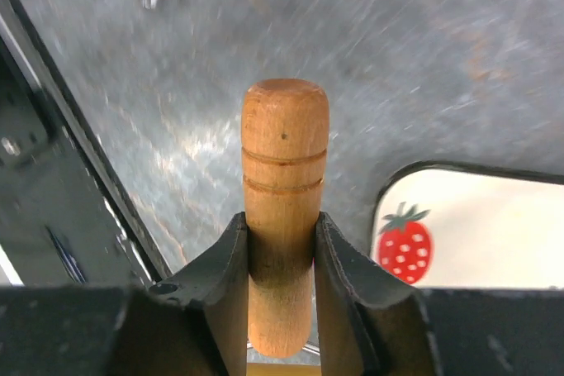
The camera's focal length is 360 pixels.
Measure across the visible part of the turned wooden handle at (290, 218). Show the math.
True size ≈ 2.5 cm
Edge pixels: (246, 218), (317, 218)
Size in pixels = 317 - 246 = 71 px
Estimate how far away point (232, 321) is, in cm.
7.7
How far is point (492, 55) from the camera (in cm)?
26.5
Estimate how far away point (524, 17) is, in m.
0.260
